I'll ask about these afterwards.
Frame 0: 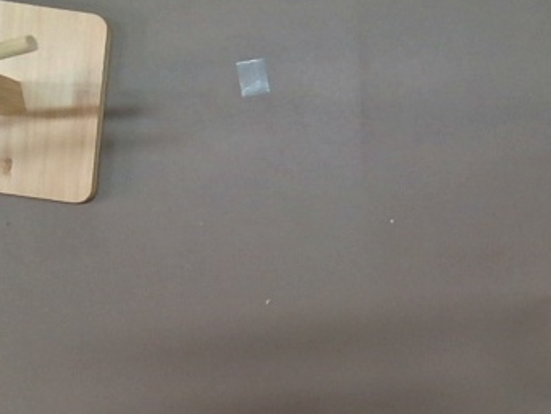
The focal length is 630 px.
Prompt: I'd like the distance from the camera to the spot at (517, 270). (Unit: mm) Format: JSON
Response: {"value_mm": 553}

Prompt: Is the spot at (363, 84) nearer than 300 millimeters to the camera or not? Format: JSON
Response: {"value": false}

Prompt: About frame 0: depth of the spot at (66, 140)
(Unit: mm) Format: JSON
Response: {"value_mm": 564}

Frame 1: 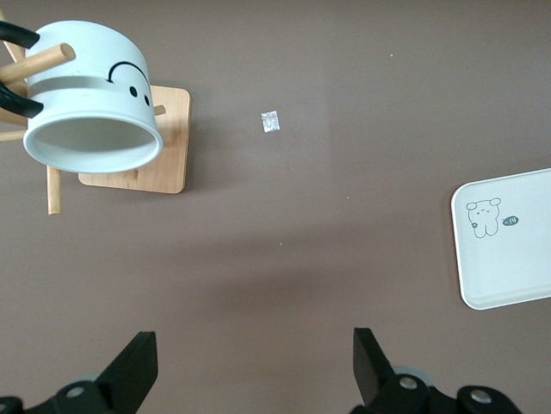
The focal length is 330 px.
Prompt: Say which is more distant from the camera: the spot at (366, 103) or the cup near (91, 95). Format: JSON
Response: {"value": "spot at (366, 103)"}

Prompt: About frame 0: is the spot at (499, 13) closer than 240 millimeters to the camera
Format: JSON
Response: {"value": false}

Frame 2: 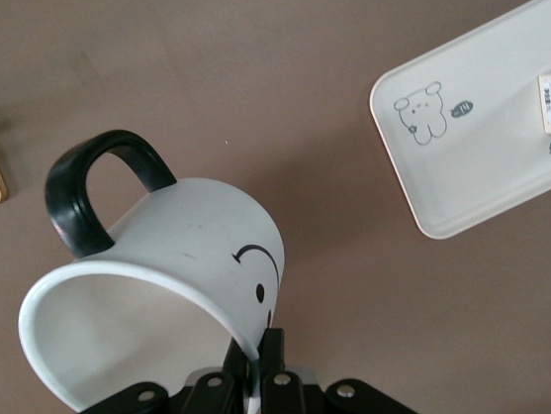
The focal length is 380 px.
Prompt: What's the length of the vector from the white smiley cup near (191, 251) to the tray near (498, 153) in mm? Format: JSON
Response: {"value_mm": 453}

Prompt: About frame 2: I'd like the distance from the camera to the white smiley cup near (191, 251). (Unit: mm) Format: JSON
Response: {"value_mm": 146}

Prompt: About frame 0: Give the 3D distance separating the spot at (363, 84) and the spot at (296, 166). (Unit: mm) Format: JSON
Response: {"value_mm": 93}

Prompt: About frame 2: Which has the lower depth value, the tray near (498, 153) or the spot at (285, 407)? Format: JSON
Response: {"value": "spot at (285, 407)"}

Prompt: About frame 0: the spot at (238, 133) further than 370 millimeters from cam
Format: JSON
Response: {"value": true}

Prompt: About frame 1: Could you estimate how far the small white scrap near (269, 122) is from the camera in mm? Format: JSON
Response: {"value_mm": 530}

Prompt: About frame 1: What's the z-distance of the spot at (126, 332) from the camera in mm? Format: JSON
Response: {"value_mm": 554}

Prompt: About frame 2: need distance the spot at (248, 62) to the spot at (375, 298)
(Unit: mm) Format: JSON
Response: {"value_mm": 339}

